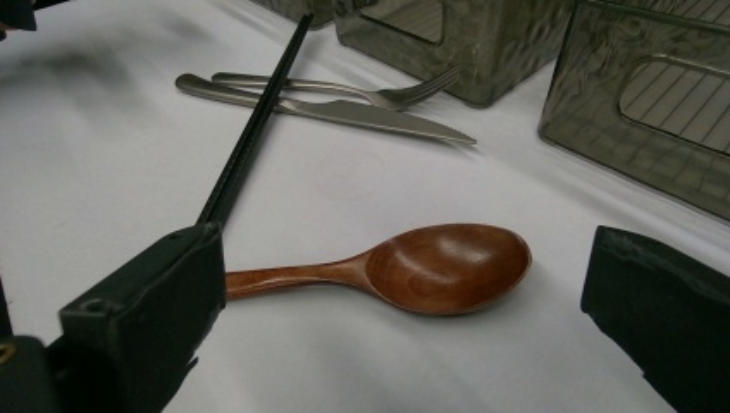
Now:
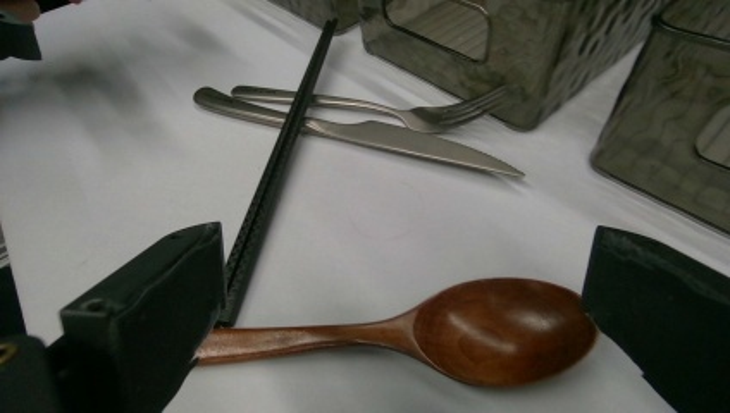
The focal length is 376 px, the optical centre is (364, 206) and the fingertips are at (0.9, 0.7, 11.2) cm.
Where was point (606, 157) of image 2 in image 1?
[552, 128]
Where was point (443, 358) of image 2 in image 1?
[392, 293]
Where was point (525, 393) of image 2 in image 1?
[465, 320]
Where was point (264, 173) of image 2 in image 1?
[237, 143]
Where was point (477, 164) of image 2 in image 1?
[434, 133]
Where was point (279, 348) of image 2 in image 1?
[245, 288]
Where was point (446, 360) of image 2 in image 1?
[395, 294]
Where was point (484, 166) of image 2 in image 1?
[440, 134]
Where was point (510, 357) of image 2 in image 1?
[454, 291]
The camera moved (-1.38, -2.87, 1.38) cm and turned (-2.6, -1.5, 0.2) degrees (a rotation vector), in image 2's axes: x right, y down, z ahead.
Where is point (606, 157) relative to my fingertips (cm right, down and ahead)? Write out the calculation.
Same point in image 1: (552, 128)
Lens distortion: small
Corrected for the turn = (552, 128) rotated by (2.6, 1.5, -0.2) degrees = (566, 108)
Shift in y = 108 - 157 = -49 px
Pixels from centre = 108 - 206 = -98 px
Depth = (focal length · move down - pixels from centre · move ahead) / shift = (376 · (-2.87) - (-98) · 1.38) / (-49) = (-1079.12 - (-135.24)) / (-49) = -943.88 / (-49) = 19.3 cm
Right of the camera ≈ 12.6 cm
Down from the camera ≈ -2.6 cm
Offset = (right, down, depth) - fingertips = (12.6, -2.6, 19.3) - (0.9, 0.7, 11.2) = (11.7, -3.3, 8.1) cm
Between the fingers? no
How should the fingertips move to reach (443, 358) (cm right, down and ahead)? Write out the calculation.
Same point in image 1: (392, 293)
Lens distortion: small
Corrected for the turn = (392, 293) rotated by (2.6, 1.5, -0.2) degrees = (402, 275)
Shift in y = 275 - 358 = -83 px
Pixels from centre = 275 - 206 = 69 px
Depth = (focal length · move down - pixels from centre · move ahead) / shift = (376 · (-2.87) - 69 · 1.38) / (-83) = (-1079.12 - 95.22) / (-83) = -1174.34 / (-83) = 14.1 cm
Right of the camera = (x - centre x) · depth / focal length = (443 - 364) · 14.1 / 376 = 3.0 cm
Down from the camera = (y - centre y) · depth / focal length = (358 - 206) · 14.1 / 376 = 5.7 cm
Offset = (right, down, depth) - fingertips = (3.0, 5.7, 14.1) - (0.9, 0.7, 11.2) = (2.1, 5.0, 2.9) cm
Between the fingers? no
